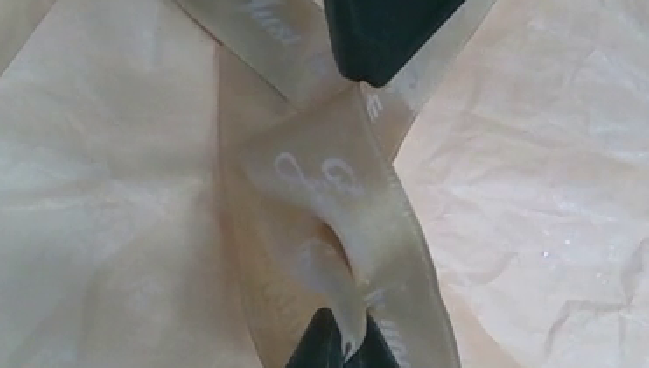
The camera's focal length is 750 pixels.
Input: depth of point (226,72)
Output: about 21.6 cm
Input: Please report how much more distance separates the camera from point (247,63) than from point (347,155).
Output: about 8.0 cm
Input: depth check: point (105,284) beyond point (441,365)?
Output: yes
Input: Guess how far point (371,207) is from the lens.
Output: about 12.8 cm
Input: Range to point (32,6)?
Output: about 21.7 cm
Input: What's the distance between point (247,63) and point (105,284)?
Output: about 7.2 cm
